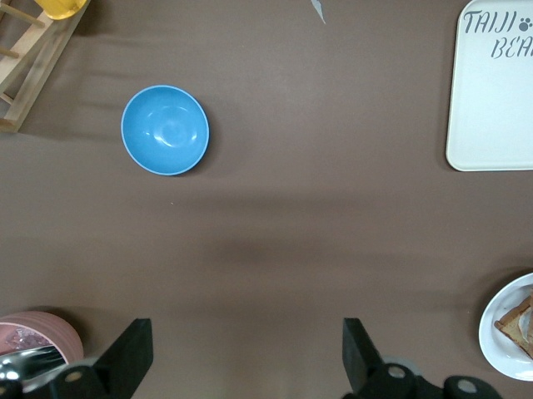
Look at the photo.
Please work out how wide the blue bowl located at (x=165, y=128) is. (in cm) approx. 13.6 centimeters
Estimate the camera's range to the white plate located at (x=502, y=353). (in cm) approx. 59.8 centimeters
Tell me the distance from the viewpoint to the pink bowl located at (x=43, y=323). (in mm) approx. 556 millimeters
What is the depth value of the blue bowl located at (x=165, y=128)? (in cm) approx. 53.2 centimeters
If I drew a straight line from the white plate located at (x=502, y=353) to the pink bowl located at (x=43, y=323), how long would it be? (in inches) approx. 32.8 inches
